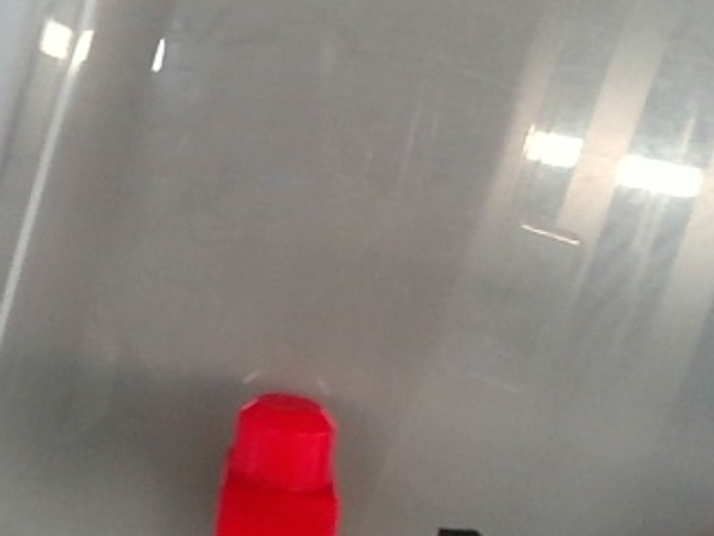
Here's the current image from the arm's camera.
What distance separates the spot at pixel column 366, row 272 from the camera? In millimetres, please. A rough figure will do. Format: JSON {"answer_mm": 249}
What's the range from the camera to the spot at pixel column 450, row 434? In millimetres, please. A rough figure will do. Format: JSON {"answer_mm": 258}
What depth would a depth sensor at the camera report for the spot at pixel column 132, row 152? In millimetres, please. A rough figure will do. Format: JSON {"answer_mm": 239}
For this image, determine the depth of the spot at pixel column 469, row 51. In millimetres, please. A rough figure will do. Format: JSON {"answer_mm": 244}
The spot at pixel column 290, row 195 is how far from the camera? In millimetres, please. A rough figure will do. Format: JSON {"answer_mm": 244}
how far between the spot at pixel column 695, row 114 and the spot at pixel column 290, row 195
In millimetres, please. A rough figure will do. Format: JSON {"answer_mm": 116}
